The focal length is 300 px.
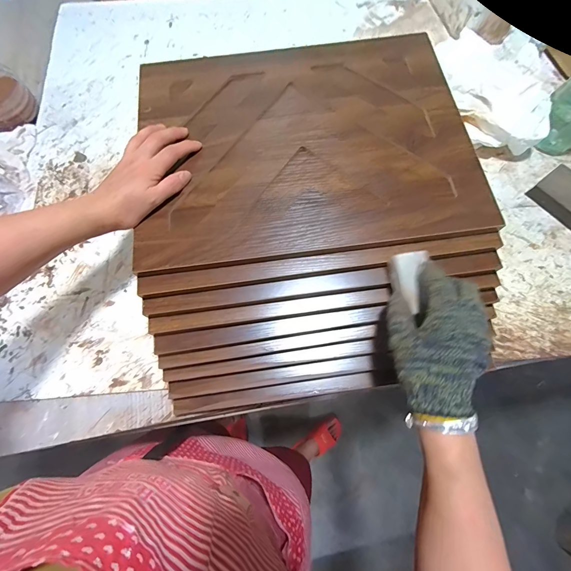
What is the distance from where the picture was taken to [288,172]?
1.220 feet

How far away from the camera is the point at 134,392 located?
41.3 cm

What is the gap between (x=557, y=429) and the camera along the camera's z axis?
4.167ft

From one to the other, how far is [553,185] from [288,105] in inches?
17.10

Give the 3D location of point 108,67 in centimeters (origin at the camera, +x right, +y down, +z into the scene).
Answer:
(-35.6, -43.8, 59.6)

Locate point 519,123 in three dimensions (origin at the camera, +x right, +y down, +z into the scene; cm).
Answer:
(37.0, -25.7, 47.0)

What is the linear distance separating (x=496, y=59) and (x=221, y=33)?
53.6 centimetres

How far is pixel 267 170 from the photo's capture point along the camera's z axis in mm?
373

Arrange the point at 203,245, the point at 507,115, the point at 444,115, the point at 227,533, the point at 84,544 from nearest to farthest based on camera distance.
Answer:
1. the point at 84,544
2. the point at 227,533
3. the point at 203,245
4. the point at 444,115
5. the point at 507,115

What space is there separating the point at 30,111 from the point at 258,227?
55.9 centimetres

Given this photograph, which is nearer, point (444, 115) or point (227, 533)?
point (227, 533)

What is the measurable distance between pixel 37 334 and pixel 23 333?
0.88 inches

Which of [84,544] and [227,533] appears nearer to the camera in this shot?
[84,544]

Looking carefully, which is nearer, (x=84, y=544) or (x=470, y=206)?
(x=84, y=544)

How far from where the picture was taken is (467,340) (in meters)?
0.268

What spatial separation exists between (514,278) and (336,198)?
0.315m

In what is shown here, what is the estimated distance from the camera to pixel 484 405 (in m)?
1.212

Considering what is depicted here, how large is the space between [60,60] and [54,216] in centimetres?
56.0

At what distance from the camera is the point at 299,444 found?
3.774 feet

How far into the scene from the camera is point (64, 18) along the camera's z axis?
63.7cm

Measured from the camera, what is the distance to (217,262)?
0.334 m

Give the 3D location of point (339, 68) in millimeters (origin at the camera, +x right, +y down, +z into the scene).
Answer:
(78, -312, 425)

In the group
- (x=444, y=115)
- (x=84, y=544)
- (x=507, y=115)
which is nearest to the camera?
(x=84, y=544)
